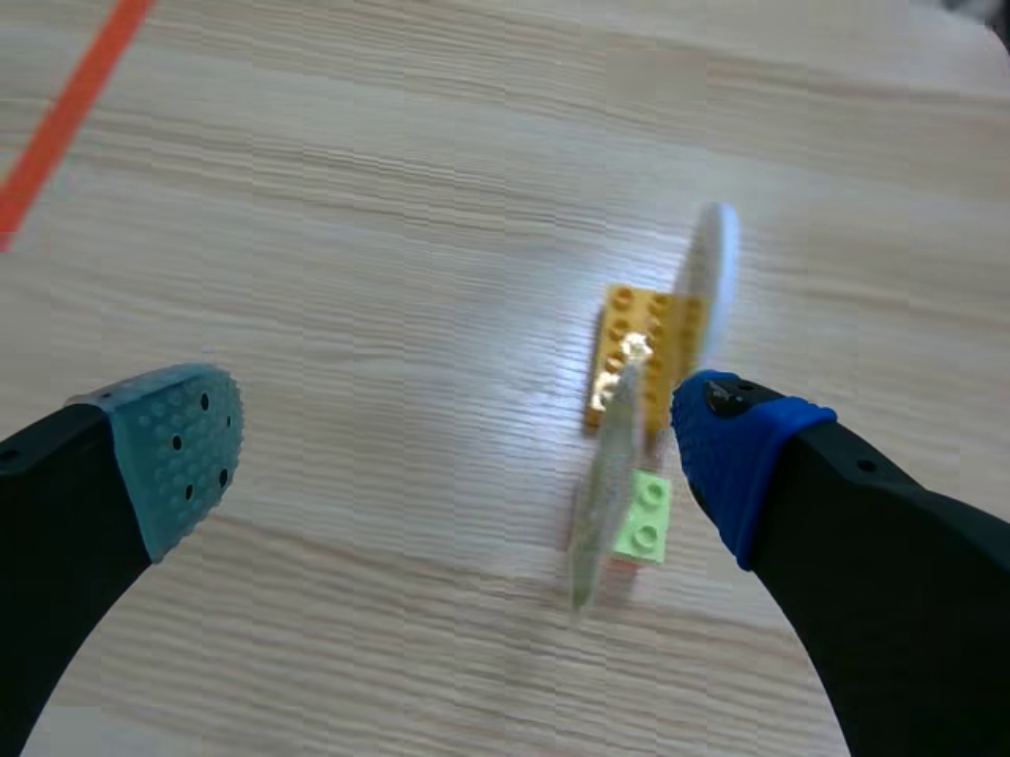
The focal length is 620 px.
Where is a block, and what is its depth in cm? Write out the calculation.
Position in the image: (643, 518)
Edges: (636, 560), (651, 470)
Apparent span = sqrt((651 - 636)^2 + (560 - 470)^2) = 91 px
Real span ≈ 3.7 cm
Depth = focal length * real span / apparent span = 620 * 3.7 / 91 = 25.2 cm
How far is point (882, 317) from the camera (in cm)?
33.3
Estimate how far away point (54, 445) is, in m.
0.082
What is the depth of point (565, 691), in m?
0.255
